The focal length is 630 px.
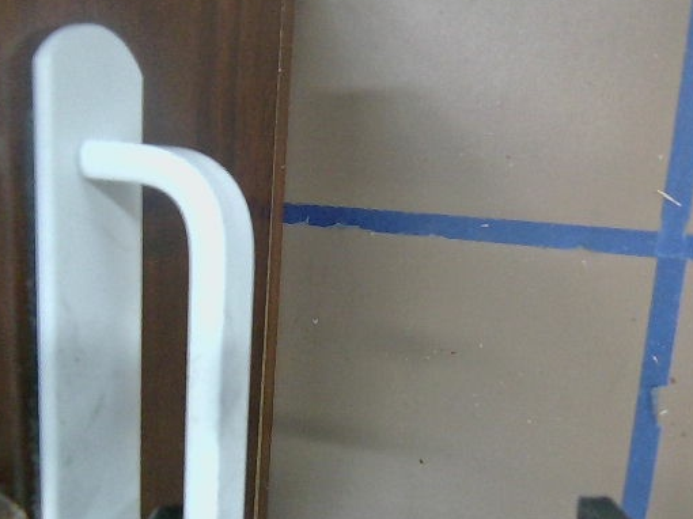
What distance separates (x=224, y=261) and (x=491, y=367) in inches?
6.72

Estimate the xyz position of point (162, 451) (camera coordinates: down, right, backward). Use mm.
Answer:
(56, -53, -180)

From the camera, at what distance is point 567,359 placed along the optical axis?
254 mm

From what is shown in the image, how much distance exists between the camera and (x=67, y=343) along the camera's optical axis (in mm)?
136

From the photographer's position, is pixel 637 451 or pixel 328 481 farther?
pixel 328 481

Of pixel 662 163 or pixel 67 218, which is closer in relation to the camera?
pixel 67 218

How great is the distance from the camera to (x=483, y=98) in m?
0.254

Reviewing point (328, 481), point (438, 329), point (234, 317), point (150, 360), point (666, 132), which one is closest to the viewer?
point (234, 317)

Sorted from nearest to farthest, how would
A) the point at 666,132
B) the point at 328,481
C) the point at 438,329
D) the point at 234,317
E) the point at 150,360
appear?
the point at 234,317 < the point at 150,360 < the point at 666,132 < the point at 438,329 < the point at 328,481

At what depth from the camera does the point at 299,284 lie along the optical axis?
11.32 inches

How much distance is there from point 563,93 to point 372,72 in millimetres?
77

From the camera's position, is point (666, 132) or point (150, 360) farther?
point (666, 132)

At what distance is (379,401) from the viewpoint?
281 millimetres

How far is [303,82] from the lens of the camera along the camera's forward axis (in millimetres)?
277

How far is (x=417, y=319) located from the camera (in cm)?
27.2

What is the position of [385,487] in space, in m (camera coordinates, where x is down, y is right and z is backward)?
(0.104, 0.018, -0.285)

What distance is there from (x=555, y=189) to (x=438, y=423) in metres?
0.110

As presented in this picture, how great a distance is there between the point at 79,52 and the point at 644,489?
0.251 metres

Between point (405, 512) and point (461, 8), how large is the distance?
21.8 cm

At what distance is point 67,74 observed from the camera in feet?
0.440

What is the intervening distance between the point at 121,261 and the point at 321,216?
0.140 meters

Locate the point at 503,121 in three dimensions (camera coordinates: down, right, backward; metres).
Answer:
(-0.055, 0.062, -0.253)

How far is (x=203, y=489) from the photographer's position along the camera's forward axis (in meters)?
0.126
